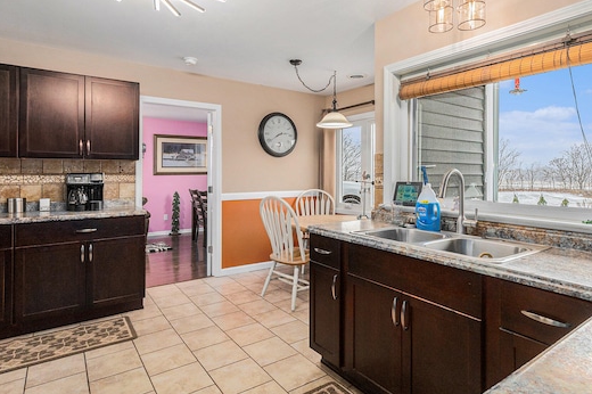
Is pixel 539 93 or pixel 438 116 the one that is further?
pixel 438 116

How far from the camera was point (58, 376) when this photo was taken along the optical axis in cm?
221

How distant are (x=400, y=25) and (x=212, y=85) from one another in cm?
245

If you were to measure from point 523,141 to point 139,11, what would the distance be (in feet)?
8.82

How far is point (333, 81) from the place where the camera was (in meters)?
4.30

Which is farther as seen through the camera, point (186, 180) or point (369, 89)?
point (186, 180)

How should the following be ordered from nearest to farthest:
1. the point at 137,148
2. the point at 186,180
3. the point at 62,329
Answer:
the point at 62,329
the point at 137,148
the point at 186,180

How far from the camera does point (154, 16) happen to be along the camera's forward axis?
8.36ft

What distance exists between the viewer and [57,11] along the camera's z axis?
246cm

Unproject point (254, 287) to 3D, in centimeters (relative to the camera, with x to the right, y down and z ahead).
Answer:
(-45, 97, 386)

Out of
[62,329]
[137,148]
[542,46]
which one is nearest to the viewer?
[542,46]

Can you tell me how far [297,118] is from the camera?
4876mm

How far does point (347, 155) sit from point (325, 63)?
153 cm

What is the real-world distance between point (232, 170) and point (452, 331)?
3.33m

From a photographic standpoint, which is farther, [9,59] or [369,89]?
[369,89]

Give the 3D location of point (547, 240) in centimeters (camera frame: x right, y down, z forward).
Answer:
(122, 21, 172)

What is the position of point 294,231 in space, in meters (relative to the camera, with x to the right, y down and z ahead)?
(-0.02, 0.47, 4.93)

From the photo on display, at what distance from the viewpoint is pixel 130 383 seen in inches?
84.1

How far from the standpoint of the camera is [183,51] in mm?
3277

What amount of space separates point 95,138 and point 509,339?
341 cm

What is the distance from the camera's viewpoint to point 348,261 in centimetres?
198

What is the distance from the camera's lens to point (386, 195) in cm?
257

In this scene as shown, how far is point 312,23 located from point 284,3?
1.22 ft
